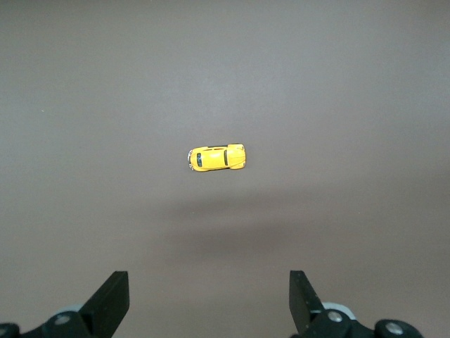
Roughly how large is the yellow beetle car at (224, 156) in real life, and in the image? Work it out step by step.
True size ≈ 11.1 cm
Edge pixels: (187, 159), (245, 155)
Size in pixels = sqrt((245 - 187)^2 + (159 - 155)^2) = 58 px
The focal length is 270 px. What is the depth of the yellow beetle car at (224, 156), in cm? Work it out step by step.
Distance from the camera = focal length * true size / size in pixels = 270 * 11.1 / 58 = 51.7 cm
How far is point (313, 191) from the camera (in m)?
0.546
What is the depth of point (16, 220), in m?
0.555
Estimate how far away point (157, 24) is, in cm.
50.7
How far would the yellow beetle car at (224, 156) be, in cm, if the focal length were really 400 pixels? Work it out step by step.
Distance from the camera = focal length * true size / size in pixels = 400 * 11.1 / 58 = 76.6 cm
